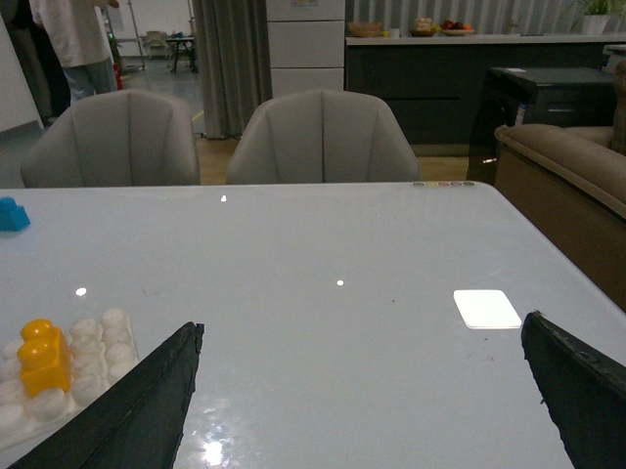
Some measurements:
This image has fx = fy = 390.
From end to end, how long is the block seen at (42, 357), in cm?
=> 7 cm.
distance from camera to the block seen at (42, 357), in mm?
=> 359 mm.
